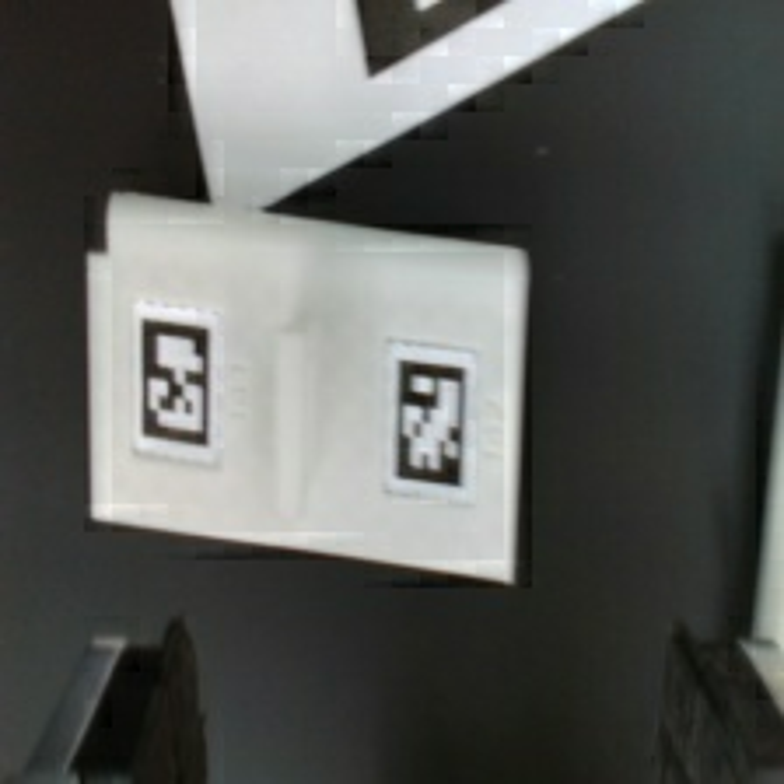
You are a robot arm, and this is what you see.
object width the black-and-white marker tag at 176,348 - 2 centimeters
